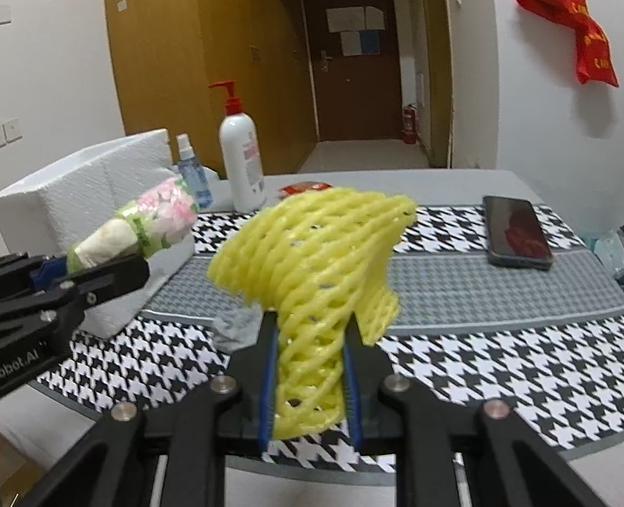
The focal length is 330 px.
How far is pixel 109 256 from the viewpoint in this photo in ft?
0.470

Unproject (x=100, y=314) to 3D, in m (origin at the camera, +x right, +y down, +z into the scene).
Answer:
(-0.197, 0.059, 0.261)

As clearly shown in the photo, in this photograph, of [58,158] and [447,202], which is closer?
[447,202]

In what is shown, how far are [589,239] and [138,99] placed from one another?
2.453 m

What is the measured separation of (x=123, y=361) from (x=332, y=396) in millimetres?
242

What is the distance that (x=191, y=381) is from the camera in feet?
0.767

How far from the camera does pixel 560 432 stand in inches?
5.85

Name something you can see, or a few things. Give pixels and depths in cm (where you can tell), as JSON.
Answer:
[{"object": "yellow foam net sleeve", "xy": [318, 256]}, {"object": "phone", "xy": [516, 231], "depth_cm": 34.3}, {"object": "small blue spray bottle", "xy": [189, 166], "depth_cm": 50.3}, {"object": "grey cloth", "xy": [235, 326], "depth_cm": 26.6}, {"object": "white foam box", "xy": [93, 187], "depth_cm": 24.2}]

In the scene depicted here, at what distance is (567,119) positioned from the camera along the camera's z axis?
1019 mm

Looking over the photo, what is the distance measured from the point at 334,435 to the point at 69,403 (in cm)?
22.5

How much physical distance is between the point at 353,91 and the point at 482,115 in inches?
101.40

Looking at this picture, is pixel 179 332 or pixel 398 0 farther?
pixel 398 0

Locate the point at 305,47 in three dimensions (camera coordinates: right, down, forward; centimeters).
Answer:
(-6.9, -236.2, 325.8)

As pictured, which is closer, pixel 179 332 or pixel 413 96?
pixel 179 332

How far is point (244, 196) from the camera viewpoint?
47.9 cm

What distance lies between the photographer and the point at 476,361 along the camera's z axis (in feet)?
0.720

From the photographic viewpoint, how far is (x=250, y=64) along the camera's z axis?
180.7 centimetres

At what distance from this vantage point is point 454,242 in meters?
0.363
